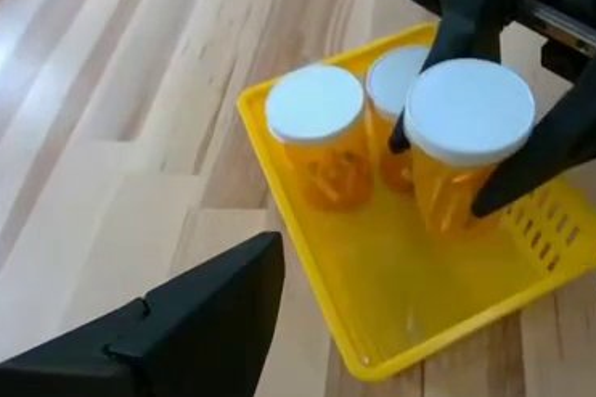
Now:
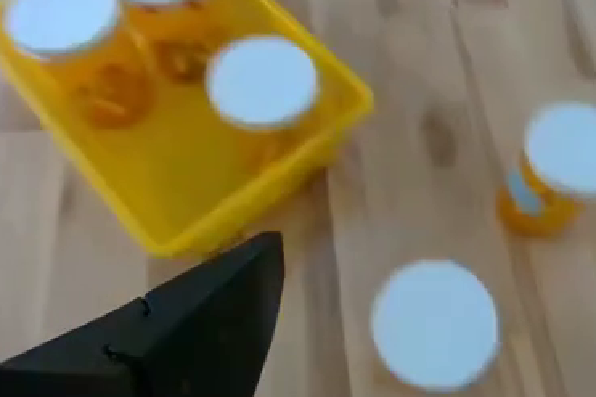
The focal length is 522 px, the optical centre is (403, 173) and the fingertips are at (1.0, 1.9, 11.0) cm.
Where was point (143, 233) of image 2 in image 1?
[347, 344]
